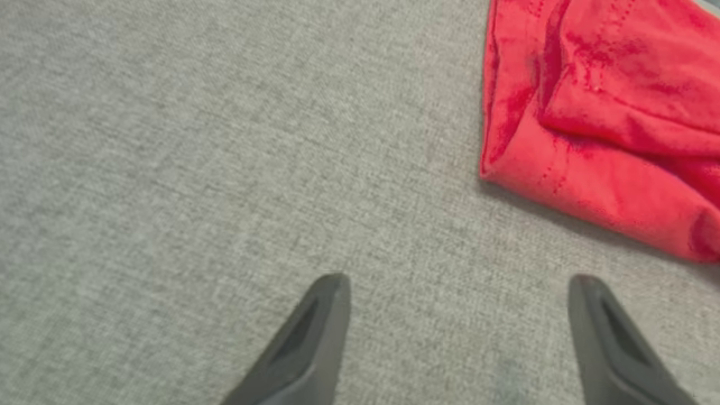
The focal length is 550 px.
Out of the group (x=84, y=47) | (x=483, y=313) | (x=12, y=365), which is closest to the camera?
(x=12, y=365)

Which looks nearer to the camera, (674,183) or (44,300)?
(44,300)

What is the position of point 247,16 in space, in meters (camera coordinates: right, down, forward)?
(-0.030, -0.050, 0.163)

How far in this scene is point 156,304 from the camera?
4.17 inches

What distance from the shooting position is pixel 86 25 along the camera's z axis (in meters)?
0.147

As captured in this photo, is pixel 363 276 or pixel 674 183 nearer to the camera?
pixel 363 276

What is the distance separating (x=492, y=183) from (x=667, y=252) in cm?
5.2

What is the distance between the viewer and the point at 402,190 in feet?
0.442

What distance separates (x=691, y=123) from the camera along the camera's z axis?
14.9 cm

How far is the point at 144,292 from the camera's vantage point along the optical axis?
0.107 m

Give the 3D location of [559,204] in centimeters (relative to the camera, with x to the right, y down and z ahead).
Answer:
(5.1, 0.0, 13.8)

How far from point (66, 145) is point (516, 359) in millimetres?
103

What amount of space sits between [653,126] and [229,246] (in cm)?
11.5

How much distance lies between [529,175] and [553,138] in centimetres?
1.8

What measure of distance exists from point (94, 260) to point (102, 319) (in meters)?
0.012

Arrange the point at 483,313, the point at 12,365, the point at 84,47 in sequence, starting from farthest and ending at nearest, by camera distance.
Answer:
the point at 84,47 > the point at 483,313 > the point at 12,365

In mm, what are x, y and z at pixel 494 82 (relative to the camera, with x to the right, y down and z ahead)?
(40, -35, 164)

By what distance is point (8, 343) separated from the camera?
0.097 metres

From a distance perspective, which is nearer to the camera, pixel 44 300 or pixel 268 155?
pixel 44 300

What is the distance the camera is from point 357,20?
17.4cm

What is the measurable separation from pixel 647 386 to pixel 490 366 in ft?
0.133

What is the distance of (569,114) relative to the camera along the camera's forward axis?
0.146 m

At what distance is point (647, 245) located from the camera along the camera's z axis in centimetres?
14.1
